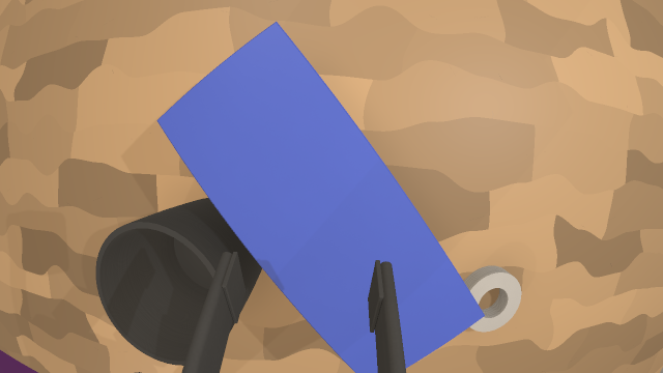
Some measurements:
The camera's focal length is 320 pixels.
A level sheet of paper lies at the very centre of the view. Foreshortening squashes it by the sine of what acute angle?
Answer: Approx. 83°.
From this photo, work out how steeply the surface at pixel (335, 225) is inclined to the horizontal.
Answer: Approx. 0°.
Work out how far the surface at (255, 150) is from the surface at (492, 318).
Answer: Approx. 10 inches.
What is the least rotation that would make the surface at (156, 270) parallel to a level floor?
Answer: Approx. 88°.
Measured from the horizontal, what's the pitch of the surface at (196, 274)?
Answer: Approx. 1°.
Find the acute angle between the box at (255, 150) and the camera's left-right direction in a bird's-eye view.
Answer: Approx. 54°.
